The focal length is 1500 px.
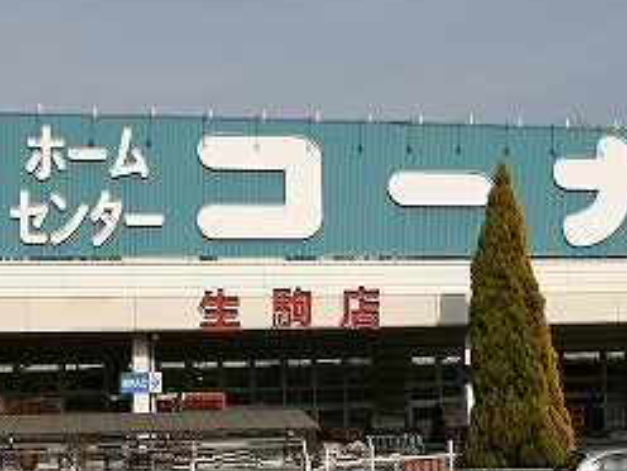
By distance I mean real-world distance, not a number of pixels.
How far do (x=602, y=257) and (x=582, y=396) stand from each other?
4969mm

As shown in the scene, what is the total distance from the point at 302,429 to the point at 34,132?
37.2 feet

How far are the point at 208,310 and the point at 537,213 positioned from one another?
10.3m

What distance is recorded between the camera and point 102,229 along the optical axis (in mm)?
36818

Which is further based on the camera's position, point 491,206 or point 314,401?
point 314,401

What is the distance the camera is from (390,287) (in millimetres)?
36856

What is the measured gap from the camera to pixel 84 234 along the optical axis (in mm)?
36781

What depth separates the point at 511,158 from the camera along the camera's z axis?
39.1 m

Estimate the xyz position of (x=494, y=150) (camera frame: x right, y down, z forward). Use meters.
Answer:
(4.75, -2.22, 39.10)

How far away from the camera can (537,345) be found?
2886 centimetres

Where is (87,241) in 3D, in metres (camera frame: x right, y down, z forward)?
(-5.48, 0.15, 36.75)

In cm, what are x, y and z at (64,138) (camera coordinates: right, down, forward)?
(-607, -238, 3704)

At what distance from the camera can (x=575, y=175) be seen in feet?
130

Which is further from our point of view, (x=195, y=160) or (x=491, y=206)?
(x=195, y=160)

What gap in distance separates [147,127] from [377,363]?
8.96 m

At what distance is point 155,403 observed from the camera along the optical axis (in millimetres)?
34590

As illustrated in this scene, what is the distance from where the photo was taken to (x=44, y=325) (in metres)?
32.8

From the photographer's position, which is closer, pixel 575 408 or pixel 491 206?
pixel 491 206

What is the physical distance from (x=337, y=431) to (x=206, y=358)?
4027 millimetres

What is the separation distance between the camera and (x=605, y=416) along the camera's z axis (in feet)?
137

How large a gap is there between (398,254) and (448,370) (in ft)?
15.5
